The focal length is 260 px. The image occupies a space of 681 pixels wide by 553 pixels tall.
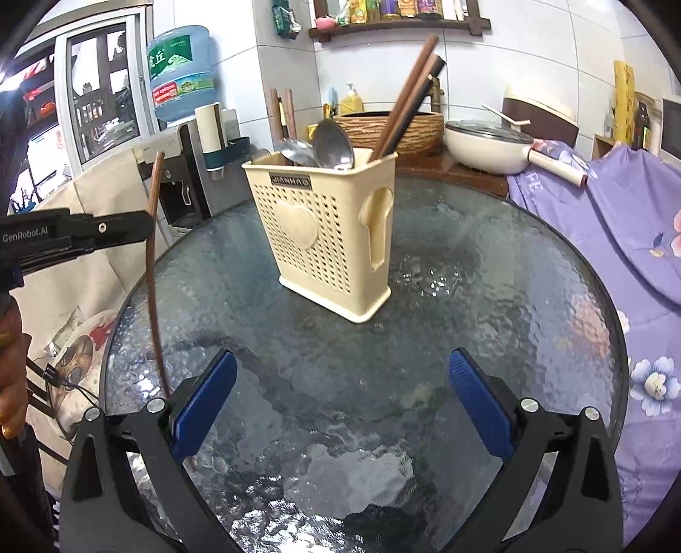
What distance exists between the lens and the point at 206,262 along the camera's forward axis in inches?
15.66

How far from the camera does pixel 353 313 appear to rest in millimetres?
266

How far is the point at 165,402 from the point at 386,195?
0.682 feet

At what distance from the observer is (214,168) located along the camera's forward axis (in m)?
0.76

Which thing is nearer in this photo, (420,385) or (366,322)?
(420,385)

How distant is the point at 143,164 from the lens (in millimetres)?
794

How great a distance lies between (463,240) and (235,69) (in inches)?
38.84

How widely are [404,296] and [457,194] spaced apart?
34.4 centimetres

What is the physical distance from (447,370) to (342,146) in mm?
223

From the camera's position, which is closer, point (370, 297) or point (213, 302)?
point (370, 297)

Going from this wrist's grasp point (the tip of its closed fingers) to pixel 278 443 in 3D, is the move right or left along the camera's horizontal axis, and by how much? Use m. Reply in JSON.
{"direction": "left", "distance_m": 0.050}

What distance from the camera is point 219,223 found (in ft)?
1.69

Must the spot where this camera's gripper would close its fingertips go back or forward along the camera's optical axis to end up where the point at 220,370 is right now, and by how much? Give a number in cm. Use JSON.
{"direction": "back", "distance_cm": 3.7}

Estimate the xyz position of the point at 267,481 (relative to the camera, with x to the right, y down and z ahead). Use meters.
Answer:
(-0.055, 0.155, 0.145)

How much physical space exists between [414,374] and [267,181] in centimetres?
21.8

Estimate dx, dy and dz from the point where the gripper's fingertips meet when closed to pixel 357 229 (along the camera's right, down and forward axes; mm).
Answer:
(12, -71, 69)

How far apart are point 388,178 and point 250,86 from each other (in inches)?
35.09

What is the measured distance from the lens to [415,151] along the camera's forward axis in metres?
0.72

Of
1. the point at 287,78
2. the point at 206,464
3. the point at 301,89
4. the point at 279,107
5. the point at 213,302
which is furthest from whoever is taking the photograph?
the point at 301,89

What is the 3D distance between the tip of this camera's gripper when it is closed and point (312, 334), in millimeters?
137

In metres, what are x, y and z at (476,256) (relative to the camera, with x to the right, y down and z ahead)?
(0.191, -0.026, 0.333)

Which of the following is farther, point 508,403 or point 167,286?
point 167,286

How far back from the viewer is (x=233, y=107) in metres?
0.82

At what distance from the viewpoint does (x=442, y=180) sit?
58.2 cm

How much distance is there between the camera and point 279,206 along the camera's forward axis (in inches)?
9.20

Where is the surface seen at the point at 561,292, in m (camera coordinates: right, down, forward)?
(0.292, 0.023, 0.254)

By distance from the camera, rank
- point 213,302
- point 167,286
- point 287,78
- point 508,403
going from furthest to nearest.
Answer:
point 287,78 > point 167,286 > point 213,302 > point 508,403
